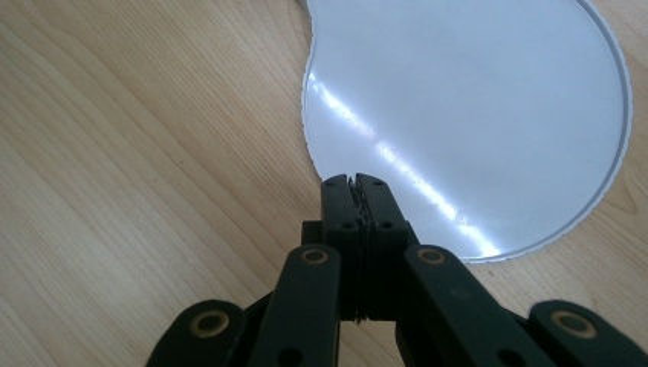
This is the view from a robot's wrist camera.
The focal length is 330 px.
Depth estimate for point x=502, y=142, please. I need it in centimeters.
Maybe 17.4 cm.
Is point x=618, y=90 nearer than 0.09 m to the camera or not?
No.
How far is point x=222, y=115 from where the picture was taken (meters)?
I'd say 0.195 m.
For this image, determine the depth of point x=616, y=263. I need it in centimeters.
Its depth is about 17.6 cm.
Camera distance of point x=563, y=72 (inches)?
Estimated at 6.8 in.
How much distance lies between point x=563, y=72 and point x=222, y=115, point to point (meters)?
approx 0.188 m
